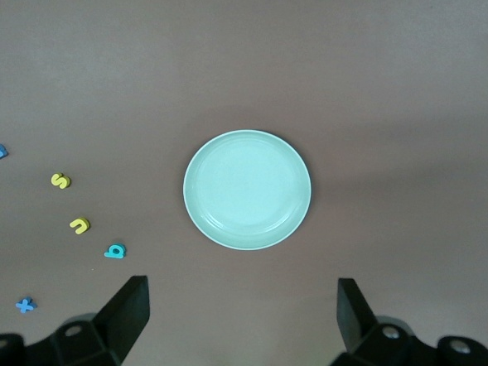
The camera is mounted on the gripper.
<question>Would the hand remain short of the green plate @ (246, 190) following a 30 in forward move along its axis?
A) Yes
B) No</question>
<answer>B) No</answer>
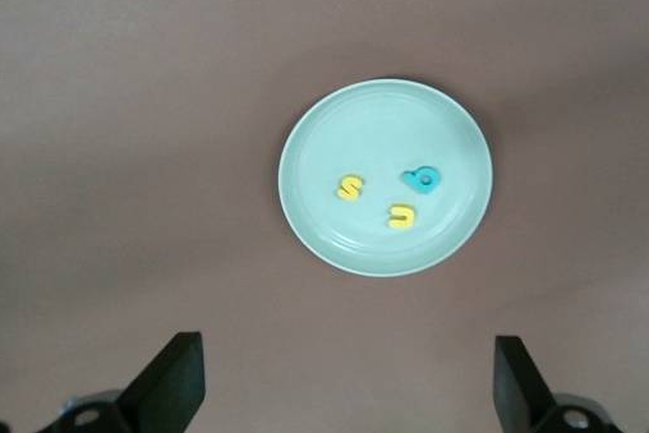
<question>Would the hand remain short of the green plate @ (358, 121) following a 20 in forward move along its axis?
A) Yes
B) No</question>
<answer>B) No</answer>
